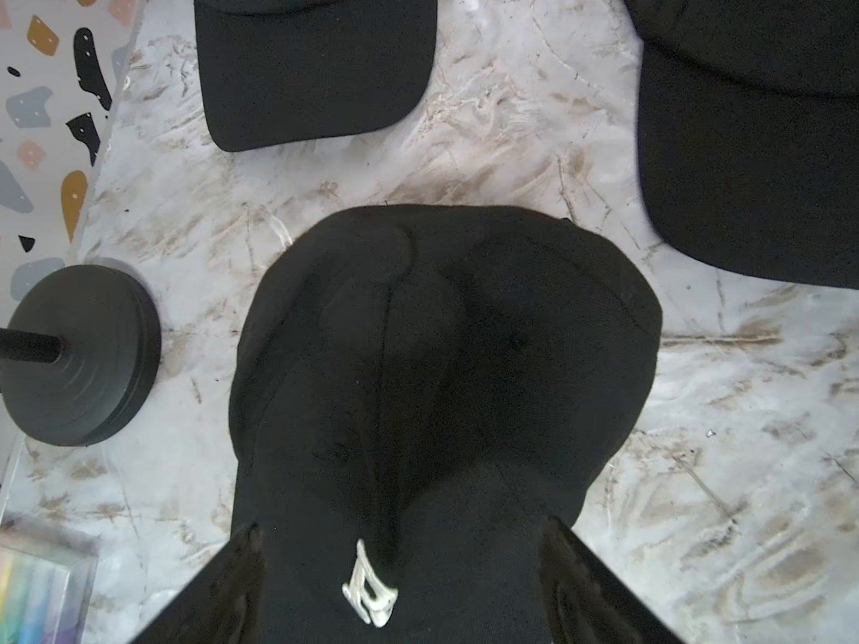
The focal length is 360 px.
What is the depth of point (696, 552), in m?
0.16
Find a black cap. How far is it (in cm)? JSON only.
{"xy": [310, 68], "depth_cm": 22.3}
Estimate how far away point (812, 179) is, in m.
0.17
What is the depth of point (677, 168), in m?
0.18
